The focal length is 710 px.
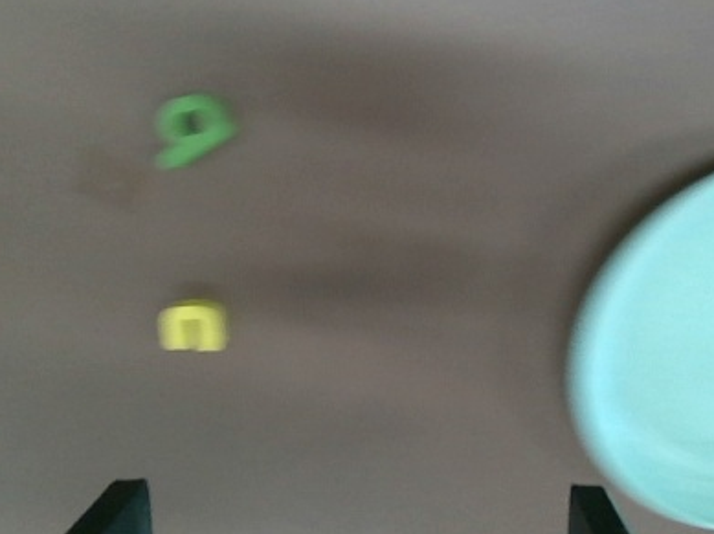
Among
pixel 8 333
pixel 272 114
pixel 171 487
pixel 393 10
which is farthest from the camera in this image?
pixel 171 487

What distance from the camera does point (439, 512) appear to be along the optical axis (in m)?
0.38

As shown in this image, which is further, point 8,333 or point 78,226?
point 8,333

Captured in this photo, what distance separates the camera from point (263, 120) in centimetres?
30.7

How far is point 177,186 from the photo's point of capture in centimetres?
32.2

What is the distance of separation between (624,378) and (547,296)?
2.13 inches

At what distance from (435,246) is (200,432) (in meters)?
0.16

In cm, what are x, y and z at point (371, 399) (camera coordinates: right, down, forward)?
(0.8, 6.5, 35.5)

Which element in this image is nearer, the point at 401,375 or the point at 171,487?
the point at 401,375

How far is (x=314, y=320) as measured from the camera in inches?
13.43

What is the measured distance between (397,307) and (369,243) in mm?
34

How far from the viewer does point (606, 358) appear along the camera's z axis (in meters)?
0.32

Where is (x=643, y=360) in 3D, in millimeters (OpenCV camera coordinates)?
(134, 44, 324)

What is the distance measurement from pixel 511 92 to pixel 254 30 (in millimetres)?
109

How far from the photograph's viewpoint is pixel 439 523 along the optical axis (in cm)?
38.1

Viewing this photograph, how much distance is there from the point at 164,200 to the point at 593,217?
192 mm

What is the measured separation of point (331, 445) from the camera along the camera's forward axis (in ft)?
1.20

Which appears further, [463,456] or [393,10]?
[463,456]

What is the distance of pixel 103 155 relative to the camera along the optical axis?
1.048 feet

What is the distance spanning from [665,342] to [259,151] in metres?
0.20

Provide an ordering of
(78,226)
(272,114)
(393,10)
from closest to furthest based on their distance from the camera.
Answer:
1. (393,10)
2. (272,114)
3. (78,226)

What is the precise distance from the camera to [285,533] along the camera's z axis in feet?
1.28

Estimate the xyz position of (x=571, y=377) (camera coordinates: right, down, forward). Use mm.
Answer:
(105, 54, 340)
